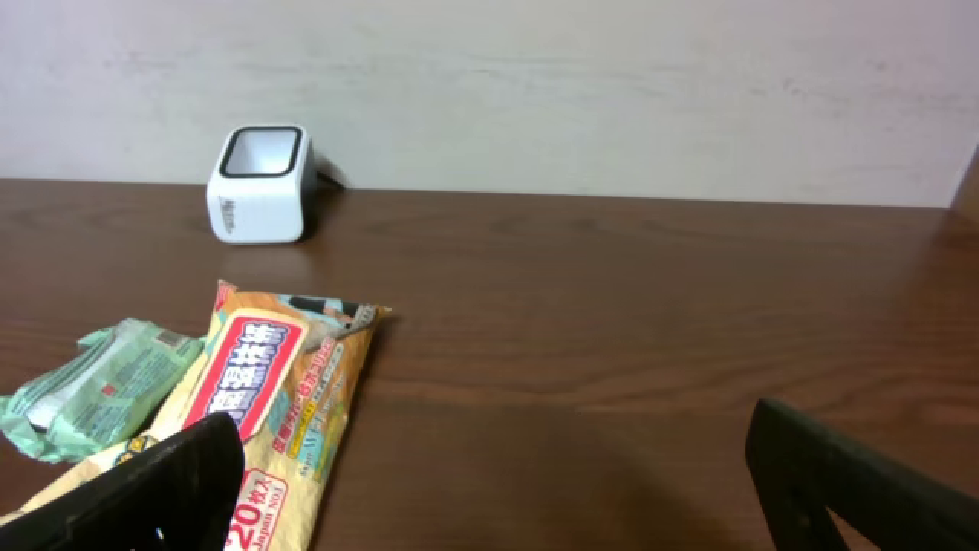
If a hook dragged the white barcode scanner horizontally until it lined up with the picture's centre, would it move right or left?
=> Right
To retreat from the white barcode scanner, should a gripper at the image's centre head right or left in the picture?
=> Right
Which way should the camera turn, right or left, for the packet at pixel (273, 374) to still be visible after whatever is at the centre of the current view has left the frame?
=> Left
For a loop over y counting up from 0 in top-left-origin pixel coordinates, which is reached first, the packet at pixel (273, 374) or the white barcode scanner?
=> The white barcode scanner
